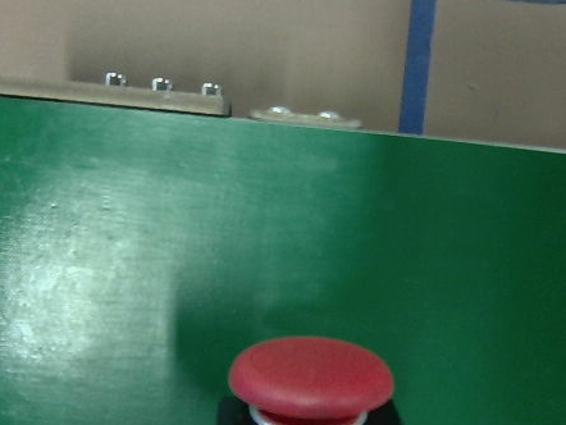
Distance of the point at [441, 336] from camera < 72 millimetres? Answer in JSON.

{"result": false}

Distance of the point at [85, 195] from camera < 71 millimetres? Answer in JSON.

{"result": false}

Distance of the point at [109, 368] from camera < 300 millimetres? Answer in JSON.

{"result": true}

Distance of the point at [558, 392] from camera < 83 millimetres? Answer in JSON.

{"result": false}

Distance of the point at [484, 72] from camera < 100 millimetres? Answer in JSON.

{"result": false}

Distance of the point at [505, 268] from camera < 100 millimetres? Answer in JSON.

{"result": false}

